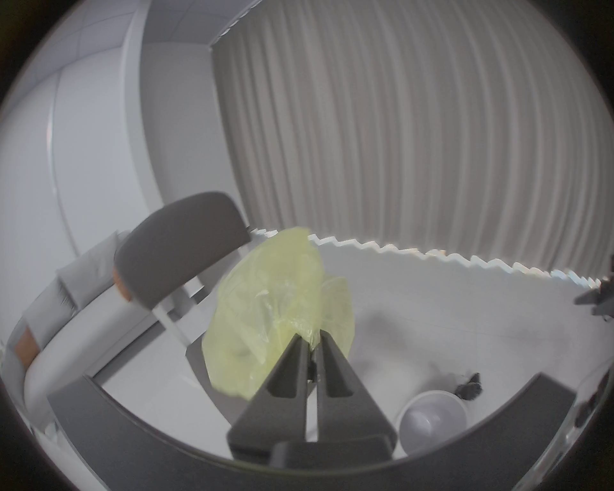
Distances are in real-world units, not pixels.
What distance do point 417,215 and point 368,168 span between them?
0.534 m

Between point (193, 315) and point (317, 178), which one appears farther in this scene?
point (317, 178)

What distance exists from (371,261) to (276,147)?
1.420 meters

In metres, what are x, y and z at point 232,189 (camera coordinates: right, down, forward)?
(-1.012, -0.764, 2.045)

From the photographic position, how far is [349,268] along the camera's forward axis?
4.193ft

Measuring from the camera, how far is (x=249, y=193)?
2015 millimetres

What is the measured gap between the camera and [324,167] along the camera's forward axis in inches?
53.88

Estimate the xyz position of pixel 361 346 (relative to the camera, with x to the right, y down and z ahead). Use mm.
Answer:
(268, 495, 718)

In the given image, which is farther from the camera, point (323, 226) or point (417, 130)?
point (323, 226)

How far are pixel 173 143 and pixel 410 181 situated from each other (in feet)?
7.707

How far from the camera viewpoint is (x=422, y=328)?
2.321 ft

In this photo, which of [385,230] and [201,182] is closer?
[385,230]

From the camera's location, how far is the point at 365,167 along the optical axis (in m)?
1.202

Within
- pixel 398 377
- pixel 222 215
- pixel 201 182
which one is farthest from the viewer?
pixel 201 182

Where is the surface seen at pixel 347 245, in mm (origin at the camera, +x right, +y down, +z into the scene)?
(397, -7, 1603)

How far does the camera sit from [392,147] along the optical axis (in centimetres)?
101.2

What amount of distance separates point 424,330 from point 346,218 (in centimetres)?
110.3

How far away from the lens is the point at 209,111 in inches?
60.42

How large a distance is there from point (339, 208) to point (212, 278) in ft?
4.578

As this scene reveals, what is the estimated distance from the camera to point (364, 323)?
831mm

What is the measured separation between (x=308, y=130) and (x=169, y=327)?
1.600 m

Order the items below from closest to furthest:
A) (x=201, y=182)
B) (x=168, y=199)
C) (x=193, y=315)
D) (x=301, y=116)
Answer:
(x=193, y=315) < (x=301, y=116) < (x=168, y=199) < (x=201, y=182)

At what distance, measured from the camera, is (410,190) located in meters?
1.073
